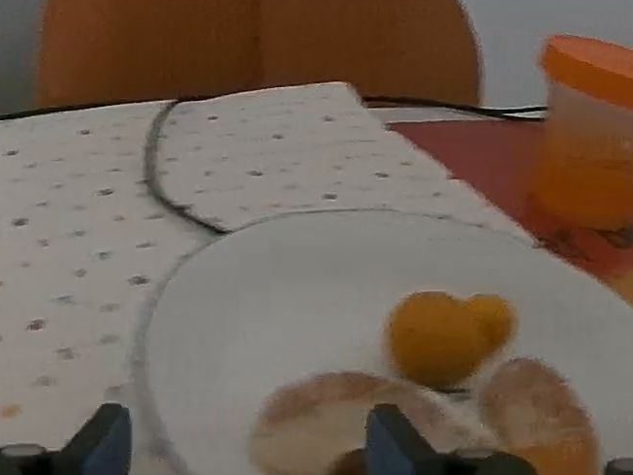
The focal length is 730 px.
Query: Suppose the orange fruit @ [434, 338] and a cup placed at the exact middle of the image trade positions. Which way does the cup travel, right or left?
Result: right
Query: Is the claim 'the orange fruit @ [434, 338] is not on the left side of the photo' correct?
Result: yes
